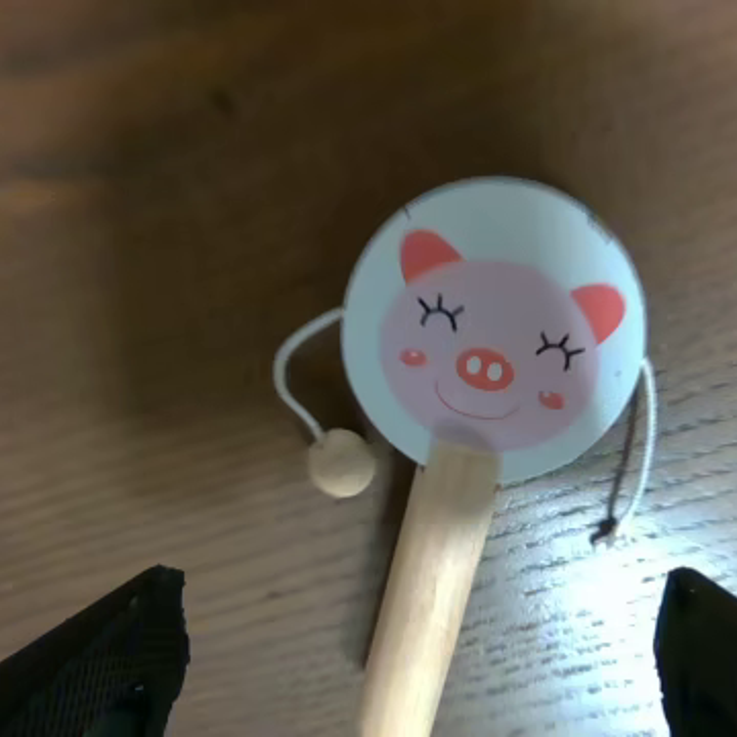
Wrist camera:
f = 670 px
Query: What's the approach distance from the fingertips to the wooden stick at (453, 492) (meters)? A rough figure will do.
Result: 0.02 meters
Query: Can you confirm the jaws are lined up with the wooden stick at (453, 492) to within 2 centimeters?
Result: yes
